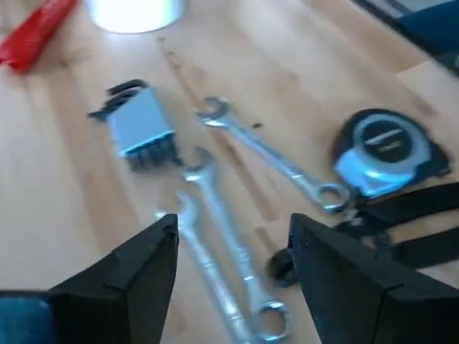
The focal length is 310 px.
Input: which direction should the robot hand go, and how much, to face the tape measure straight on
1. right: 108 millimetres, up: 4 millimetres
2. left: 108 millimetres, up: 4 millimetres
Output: 1
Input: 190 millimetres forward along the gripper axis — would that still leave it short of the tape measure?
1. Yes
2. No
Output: 2
